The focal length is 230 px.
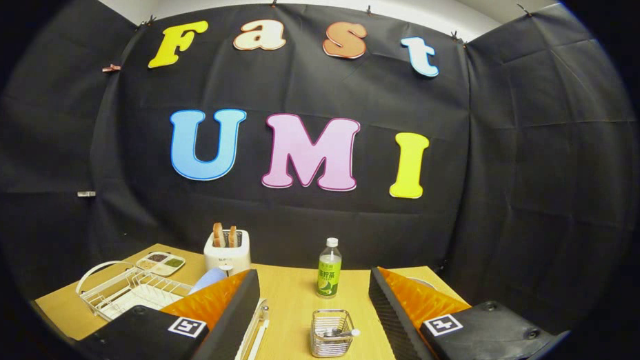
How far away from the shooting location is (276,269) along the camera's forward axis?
75.3 centimetres

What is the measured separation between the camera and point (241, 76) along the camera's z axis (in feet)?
2.611

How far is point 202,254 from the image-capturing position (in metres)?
0.802

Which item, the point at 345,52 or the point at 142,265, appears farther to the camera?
the point at 345,52

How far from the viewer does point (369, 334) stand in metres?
0.402

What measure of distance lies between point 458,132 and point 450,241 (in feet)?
2.010

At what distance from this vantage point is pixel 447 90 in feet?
3.012

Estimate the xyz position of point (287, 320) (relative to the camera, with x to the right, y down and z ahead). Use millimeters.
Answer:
(-82, 407, 462)

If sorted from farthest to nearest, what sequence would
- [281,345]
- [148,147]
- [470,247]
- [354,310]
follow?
[470,247], [148,147], [354,310], [281,345]

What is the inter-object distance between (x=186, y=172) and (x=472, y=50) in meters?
1.677

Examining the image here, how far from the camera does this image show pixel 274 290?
606 mm

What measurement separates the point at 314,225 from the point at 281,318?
0.436 m

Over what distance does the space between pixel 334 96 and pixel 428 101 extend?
448 mm

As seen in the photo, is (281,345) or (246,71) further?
(246,71)

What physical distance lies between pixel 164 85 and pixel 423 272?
1408 mm

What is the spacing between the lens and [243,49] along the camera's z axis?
79.3 centimetres

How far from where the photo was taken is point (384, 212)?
34.57 inches

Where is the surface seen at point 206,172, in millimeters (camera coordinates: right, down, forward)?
(-433, -35, 786)

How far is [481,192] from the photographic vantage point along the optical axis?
2.813 ft

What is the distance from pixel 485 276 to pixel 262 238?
1.005 m

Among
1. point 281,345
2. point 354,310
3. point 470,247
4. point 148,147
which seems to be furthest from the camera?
point 470,247

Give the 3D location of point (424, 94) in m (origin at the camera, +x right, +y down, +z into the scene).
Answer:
(0.485, -0.454, 0.900)
